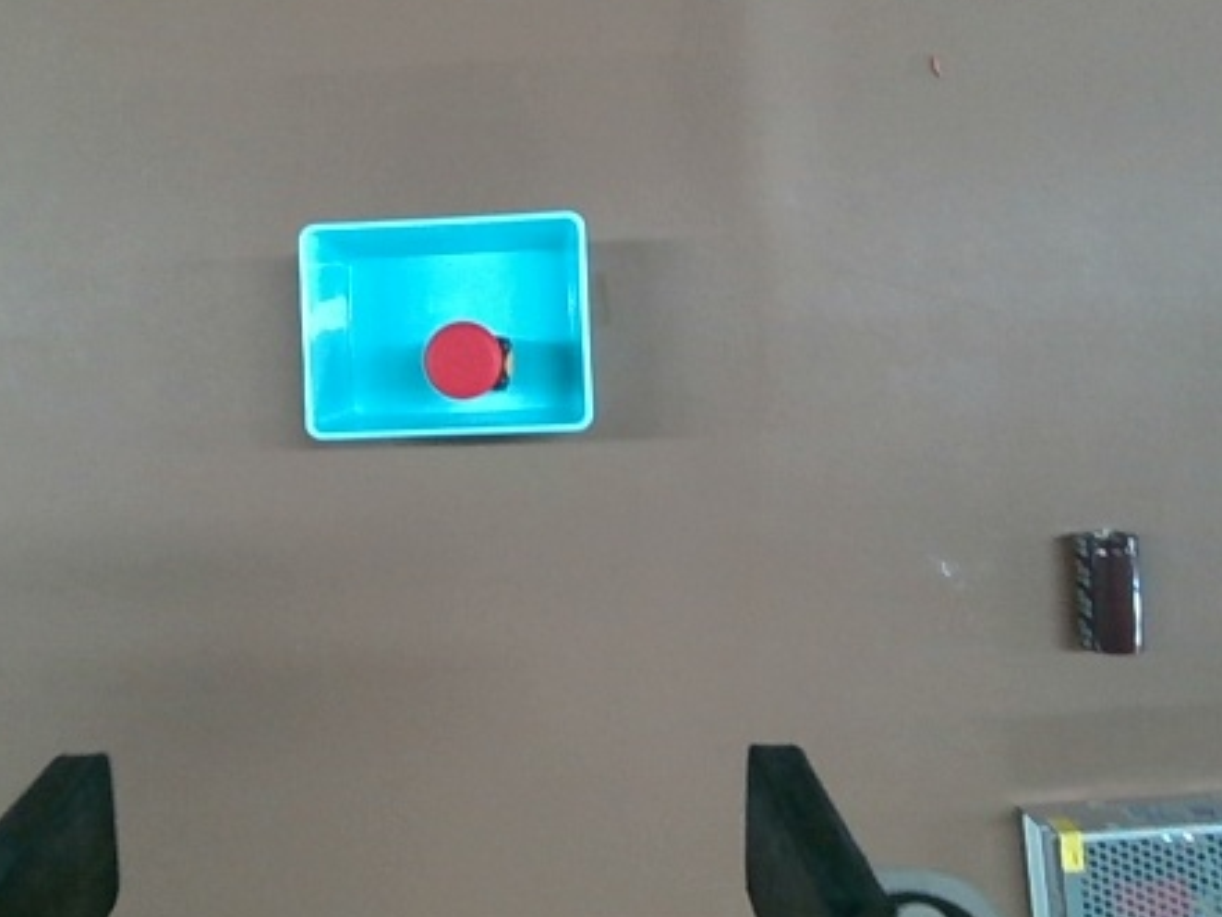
how wide would u say the button is
I need it in cm. Round it. 4 centimetres
How far is the button at pixel (461,361) located from the box at pixel (339,331)? I need it in cm. Round it. 10 centimetres
